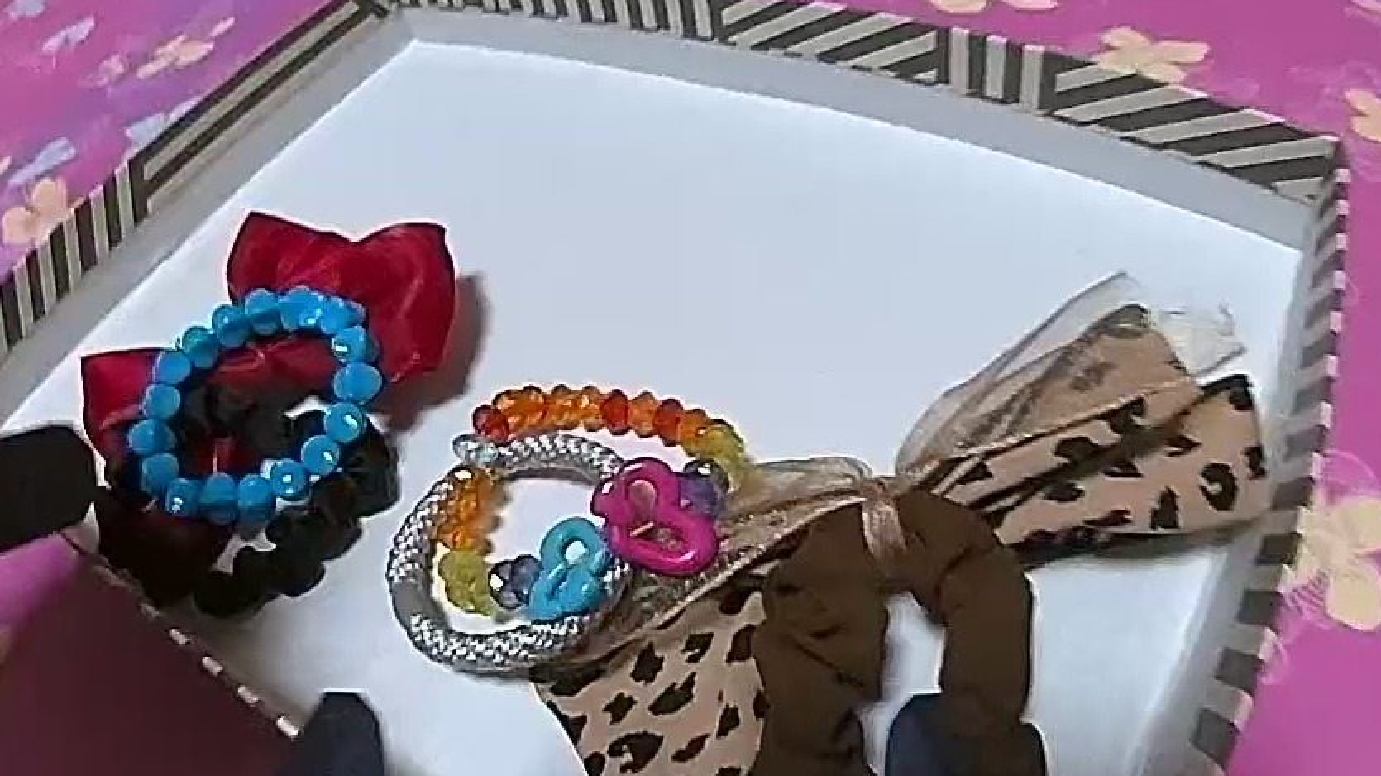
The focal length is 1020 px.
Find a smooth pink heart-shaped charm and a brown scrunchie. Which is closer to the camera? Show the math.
Smooth pink heart-shaped charm: at (659, 533), depth ≈ 18.2 cm
Brown scrunchie: at (824, 599), depth ≈ 16.1 cm
Compare the depths: 16.1 < 18.2
Answer: brown scrunchie
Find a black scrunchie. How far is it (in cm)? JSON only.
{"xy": [162, 555], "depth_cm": 22.0}
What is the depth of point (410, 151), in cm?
31.9
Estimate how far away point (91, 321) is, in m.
0.30
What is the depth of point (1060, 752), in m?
0.16
